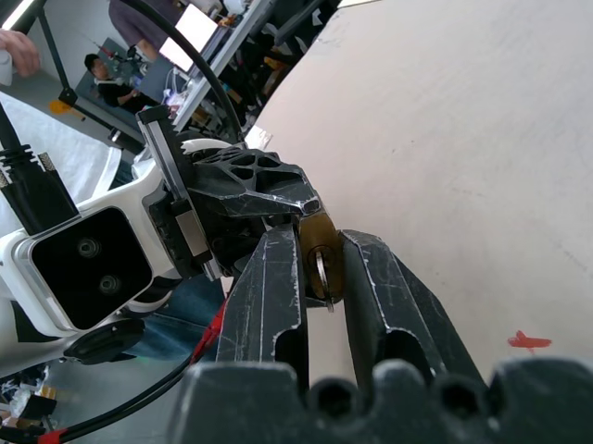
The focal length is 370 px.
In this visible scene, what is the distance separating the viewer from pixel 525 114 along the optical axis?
8.25 inches

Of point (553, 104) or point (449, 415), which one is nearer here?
point (449, 415)

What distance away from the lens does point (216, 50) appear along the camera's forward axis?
4.567ft

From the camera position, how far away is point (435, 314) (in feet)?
0.222

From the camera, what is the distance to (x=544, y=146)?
7.50 inches

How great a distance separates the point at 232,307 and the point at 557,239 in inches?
6.36

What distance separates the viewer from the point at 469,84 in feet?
0.855

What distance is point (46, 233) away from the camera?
0.128 m

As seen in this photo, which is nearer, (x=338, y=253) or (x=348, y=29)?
(x=338, y=253)

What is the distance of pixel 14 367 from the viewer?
242 millimetres

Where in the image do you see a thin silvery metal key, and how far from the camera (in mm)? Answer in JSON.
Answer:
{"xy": [320, 276], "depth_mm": 98}

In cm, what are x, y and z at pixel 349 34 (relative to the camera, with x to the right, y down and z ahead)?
(8.0, -26.0, 50.6)

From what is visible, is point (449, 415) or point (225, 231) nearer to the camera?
point (449, 415)

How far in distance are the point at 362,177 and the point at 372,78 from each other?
14.3 centimetres

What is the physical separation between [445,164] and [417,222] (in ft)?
0.145

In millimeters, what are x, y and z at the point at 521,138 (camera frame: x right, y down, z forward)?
(129, -47, 204)

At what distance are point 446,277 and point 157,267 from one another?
0.146 metres

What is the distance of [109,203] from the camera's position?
0.148 meters
